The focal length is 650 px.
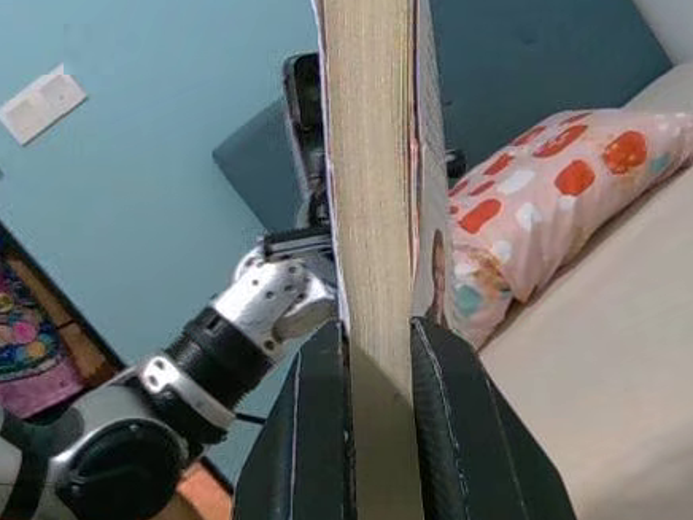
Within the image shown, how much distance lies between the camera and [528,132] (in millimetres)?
1090

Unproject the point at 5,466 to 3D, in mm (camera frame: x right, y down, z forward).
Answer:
(-175, 106, 325)

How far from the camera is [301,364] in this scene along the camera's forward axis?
0.292 ft

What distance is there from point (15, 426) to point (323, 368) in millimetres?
317

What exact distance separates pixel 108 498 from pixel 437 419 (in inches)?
12.55

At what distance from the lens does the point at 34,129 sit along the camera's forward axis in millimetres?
1173

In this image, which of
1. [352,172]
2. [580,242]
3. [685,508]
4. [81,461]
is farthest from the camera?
[580,242]

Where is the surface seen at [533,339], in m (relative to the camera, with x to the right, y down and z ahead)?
(0.245, 0.103, 0.859)

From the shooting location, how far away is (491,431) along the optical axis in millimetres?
77

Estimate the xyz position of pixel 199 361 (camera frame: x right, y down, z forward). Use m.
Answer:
(-0.083, 0.057, 0.363)

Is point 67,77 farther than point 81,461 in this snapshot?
Yes

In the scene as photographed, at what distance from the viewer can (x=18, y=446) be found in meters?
0.335

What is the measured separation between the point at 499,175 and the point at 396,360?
0.947 metres

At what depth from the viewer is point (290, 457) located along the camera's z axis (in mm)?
73

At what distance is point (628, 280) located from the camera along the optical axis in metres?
0.826

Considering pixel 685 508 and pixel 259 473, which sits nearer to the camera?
pixel 259 473

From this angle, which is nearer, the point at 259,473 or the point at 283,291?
the point at 259,473

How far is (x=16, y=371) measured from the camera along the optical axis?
128.4 centimetres

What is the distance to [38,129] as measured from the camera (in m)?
1.175

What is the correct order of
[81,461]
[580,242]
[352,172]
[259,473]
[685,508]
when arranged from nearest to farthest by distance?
[259,473] → [352,172] → [81,461] → [685,508] → [580,242]

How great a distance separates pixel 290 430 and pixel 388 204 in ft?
0.140
